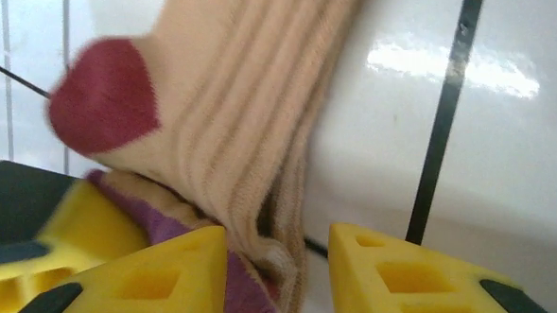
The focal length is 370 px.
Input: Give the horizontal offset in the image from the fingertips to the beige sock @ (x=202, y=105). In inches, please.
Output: Left by 0.9 inches.
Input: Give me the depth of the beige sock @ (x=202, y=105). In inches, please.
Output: 4.8 inches.
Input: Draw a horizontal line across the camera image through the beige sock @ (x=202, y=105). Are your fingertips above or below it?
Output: Below.
